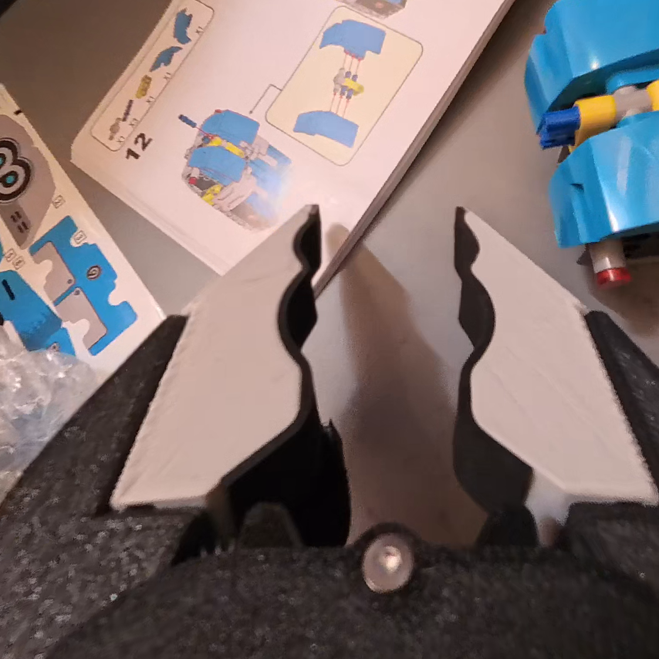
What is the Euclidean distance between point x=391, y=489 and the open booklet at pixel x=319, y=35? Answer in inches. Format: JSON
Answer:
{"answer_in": 6.3}
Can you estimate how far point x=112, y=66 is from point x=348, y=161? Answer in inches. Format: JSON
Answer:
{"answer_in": 5.0}
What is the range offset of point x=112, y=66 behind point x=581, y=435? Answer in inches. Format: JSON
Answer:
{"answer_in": 5.6}
